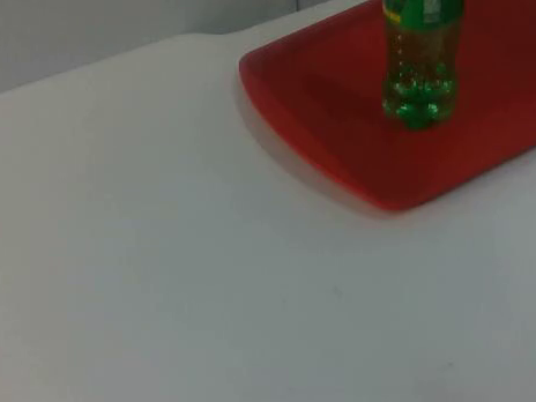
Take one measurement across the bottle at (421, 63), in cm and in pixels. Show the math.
Actual span ≈ 5.3 cm
Edges: (387, 63), (454, 63)
Span in the image = 454 − 387 = 67 px
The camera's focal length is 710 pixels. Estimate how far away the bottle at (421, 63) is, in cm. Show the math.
Distance from the camera = focal length × actual span / span in the image = 710 × 5.3 / 67 = 56.2 cm
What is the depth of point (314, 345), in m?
0.48
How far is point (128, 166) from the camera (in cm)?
62.0
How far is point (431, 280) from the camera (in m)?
0.50
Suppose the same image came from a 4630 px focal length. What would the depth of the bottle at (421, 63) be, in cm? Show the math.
Distance from the camera = focal length × actual span / span in the image = 4630 × 5.3 / 67 = 366.3 cm
